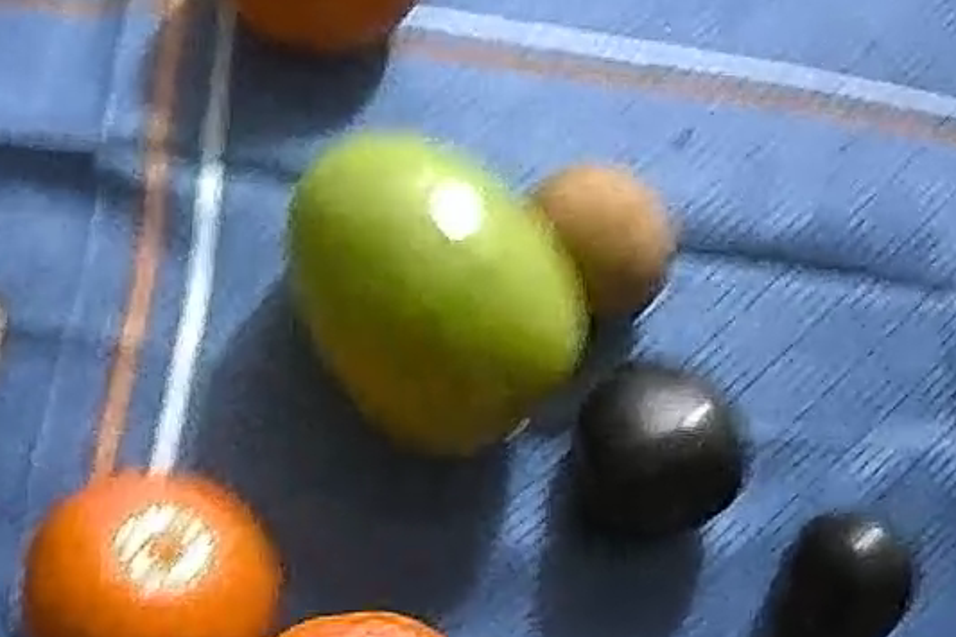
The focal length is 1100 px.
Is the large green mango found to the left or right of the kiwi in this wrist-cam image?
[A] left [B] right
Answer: [A] left
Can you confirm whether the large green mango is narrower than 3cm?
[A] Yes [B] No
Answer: [B] No
